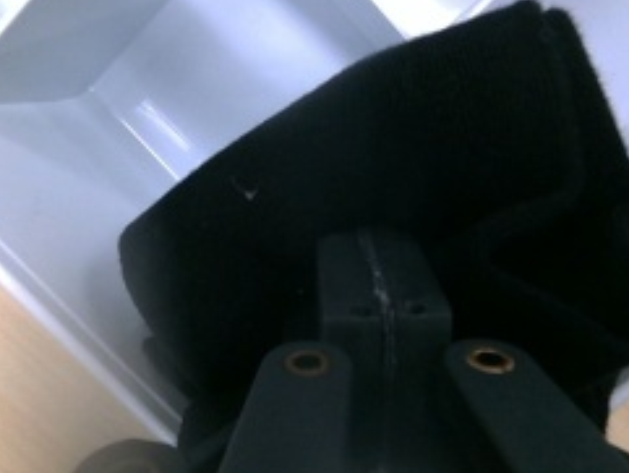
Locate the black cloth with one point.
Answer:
(439, 145)

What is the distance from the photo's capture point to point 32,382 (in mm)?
189

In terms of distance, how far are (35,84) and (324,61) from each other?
0.075 metres

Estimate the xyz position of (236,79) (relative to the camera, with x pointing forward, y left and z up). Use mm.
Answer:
(162, 22, 45)

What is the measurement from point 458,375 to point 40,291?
0.073 metres

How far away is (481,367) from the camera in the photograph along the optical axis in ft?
0.230

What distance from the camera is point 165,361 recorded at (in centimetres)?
9.5

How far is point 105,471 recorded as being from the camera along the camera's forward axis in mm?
57

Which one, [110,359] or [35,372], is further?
[35,372]

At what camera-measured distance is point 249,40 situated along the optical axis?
159 mm

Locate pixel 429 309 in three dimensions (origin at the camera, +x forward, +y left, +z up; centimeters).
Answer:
(7.9, -1.6, -1.0)

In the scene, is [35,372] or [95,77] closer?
[95,77]

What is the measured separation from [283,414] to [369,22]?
4.64 inches

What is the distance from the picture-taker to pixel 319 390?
6.5 cm

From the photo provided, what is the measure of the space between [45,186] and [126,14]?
0.174 ft

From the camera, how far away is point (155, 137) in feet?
0.548

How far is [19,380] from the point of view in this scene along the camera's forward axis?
0.190 metres
